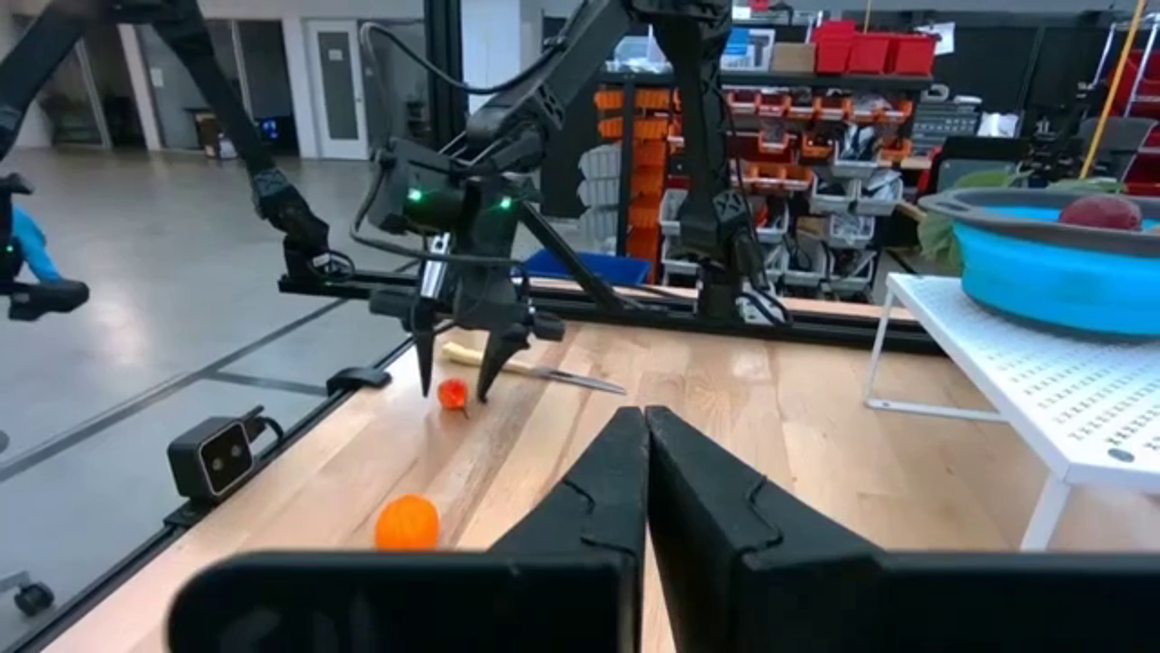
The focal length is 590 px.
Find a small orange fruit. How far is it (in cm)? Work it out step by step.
Pixel: (408, 517)
Opposite edges: (377, 522), (439, 522)
Span in pixels = 439 - 377 = 62 px
Real span: about 3.9 cm
Depth = focal length * real span / span in pixels = 590 * 3.9 / 62 = 37.1 cm
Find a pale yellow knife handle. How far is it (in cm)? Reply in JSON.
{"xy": [457, 352], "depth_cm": 66.2}
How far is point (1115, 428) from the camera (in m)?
0.29
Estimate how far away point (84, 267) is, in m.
3.65
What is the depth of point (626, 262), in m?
2.54
